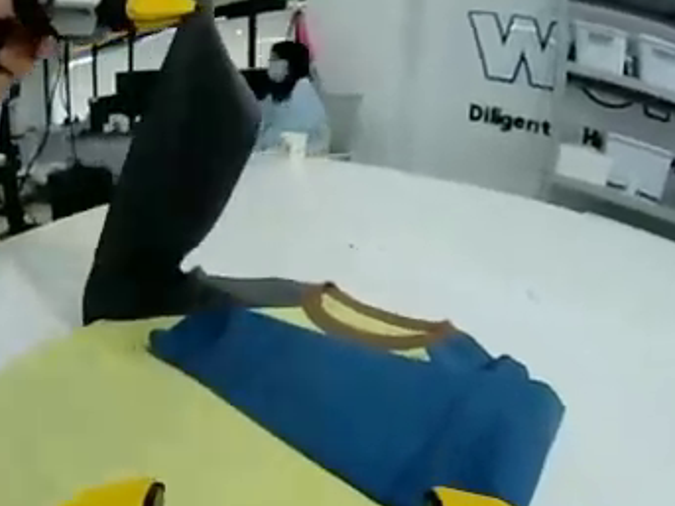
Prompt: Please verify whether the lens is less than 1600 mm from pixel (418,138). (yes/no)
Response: No

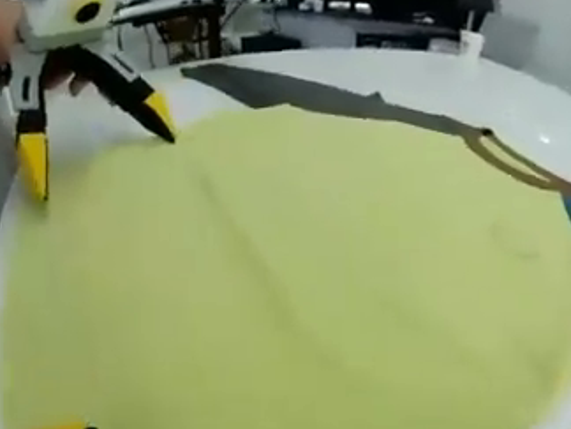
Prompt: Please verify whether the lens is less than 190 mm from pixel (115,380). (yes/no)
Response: Yes

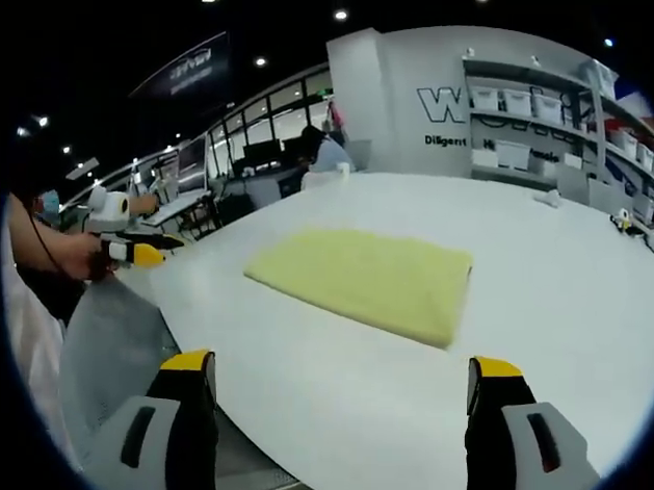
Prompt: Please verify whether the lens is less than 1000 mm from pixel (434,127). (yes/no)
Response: No

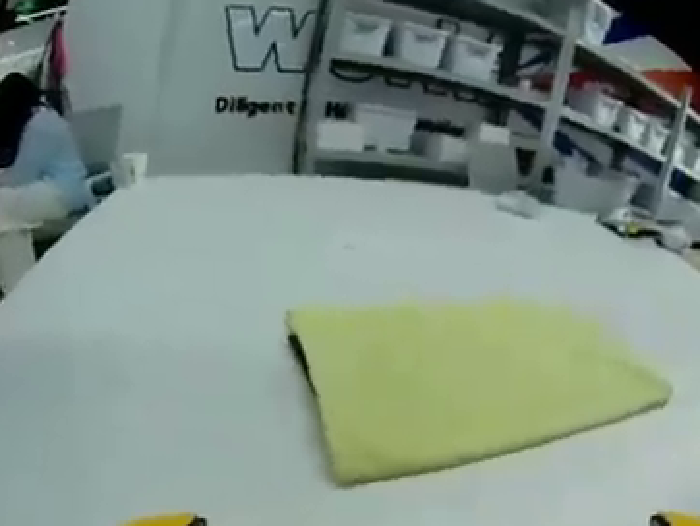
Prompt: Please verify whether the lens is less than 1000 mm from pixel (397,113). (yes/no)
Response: No

